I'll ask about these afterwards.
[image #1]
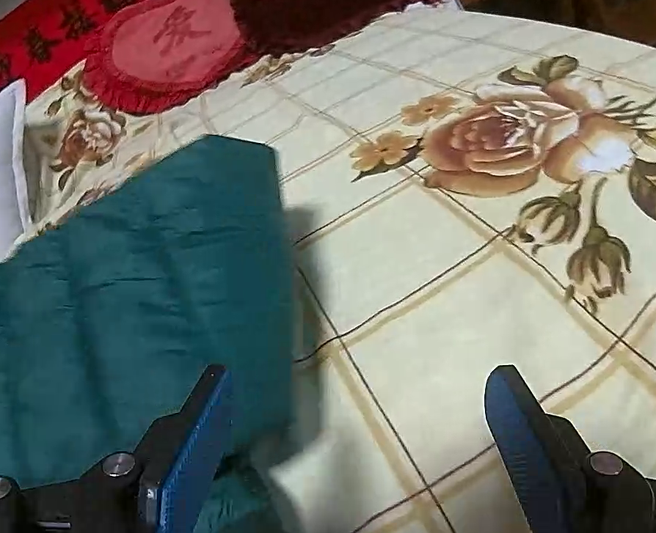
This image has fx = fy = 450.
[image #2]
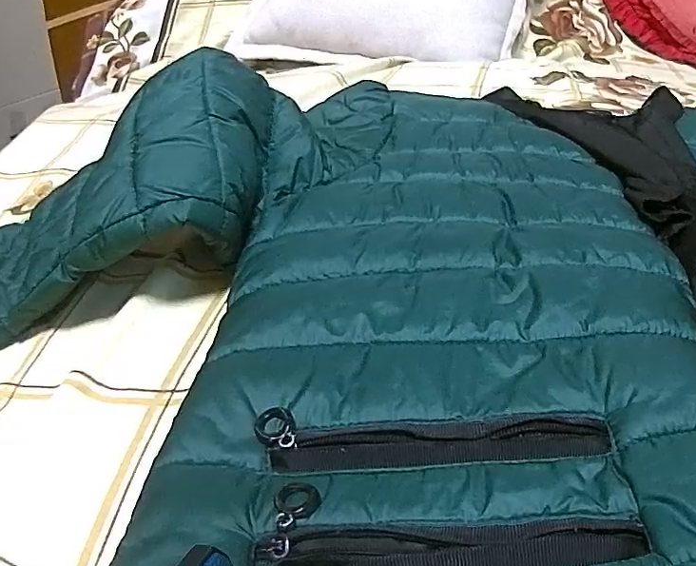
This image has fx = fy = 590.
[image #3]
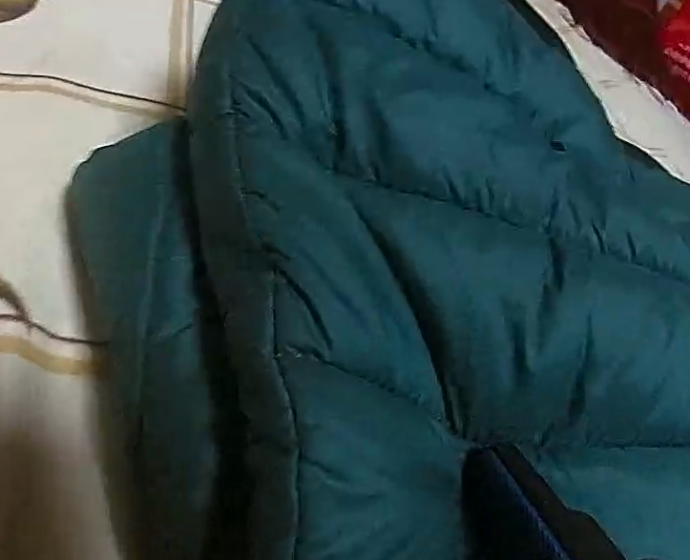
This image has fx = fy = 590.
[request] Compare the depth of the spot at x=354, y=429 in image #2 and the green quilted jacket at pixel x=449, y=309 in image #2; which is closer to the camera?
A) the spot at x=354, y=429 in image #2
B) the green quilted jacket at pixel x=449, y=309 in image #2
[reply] A
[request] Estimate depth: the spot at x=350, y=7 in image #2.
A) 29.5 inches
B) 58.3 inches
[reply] A
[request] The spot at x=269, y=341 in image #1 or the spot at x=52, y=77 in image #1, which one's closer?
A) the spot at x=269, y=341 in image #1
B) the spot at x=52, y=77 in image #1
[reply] A
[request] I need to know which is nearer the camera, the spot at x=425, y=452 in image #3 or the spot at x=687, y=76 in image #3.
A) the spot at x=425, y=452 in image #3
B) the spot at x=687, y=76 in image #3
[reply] A
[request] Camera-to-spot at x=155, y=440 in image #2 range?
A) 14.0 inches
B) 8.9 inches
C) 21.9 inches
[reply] B
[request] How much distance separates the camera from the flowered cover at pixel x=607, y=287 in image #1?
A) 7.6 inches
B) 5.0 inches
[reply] A
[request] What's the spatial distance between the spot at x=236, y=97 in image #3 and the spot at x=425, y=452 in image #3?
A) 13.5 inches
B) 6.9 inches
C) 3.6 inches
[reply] C
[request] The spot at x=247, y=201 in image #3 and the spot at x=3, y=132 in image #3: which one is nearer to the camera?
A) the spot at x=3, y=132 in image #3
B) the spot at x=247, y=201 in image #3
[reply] B
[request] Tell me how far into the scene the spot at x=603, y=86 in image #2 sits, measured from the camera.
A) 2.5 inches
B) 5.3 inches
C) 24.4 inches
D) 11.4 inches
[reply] C
